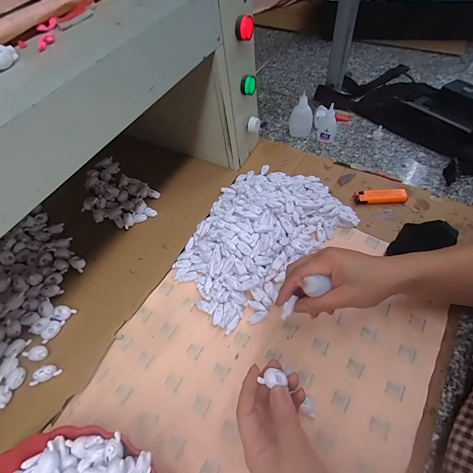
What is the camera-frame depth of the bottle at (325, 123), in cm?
55.8
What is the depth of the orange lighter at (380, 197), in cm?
46.9
